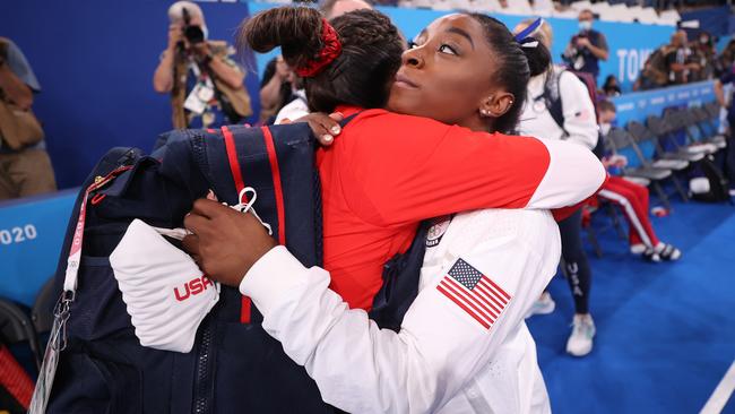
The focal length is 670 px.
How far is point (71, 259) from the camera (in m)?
0.94
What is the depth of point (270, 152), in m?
0.96
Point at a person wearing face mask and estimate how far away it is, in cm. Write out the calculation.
Position in the image: (578, 127)
Edge pixels: (546, 23), (582, 355)
Apparent size = sqrt((582 - 546)**2 + (355 - 23)**2) = 334 px
Real size ~ 140.7 cm
Distance from the camera = focal length * real size / apparent size = 670 * 140.7 / 334 = 282.2 cm
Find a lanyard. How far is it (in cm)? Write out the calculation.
Position in the image: (80, 234)
Edge pixels: (62, 299), (121, 166)
Apparent size = sqrt((121 - 62)**2 + (299 - 166)**2) = 145 px
Real size ~ 20.2 cm
Distance from the camera = focal length * real size / apparent size = 670 * 20.2 / 145 = 93.3 cm
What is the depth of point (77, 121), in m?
3.48
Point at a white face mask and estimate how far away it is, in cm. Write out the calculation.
Position in the image: (162, 289)
Edge pixels: (130, 224), (190, 350)
Apparent size = sqrt((190 - 130)**2 + (350 - 224)**2) = 140 px
Real size ~ 18.8 cm
Distance from the camera = focal length * real size / apparent size = 670 * 18.8 / 140 = 90.0 cm
